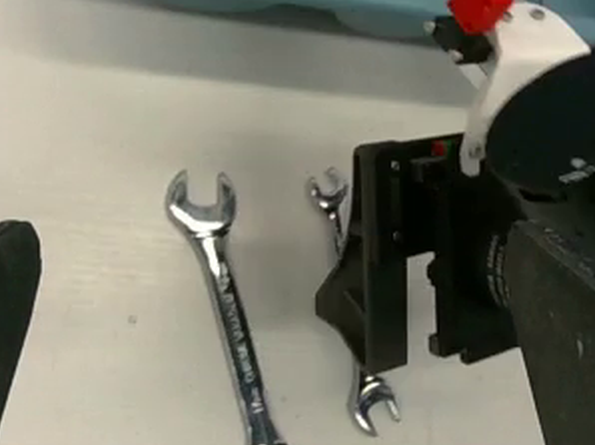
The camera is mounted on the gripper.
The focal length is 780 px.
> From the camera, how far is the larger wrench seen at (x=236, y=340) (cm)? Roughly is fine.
41 cm.
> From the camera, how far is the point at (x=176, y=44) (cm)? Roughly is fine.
44 cm.
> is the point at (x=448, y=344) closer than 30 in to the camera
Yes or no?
Yes.
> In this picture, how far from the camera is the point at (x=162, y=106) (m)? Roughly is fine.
0.43 m.
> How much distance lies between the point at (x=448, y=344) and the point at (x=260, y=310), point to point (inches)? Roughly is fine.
5 in.
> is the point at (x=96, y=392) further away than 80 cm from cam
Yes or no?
No.
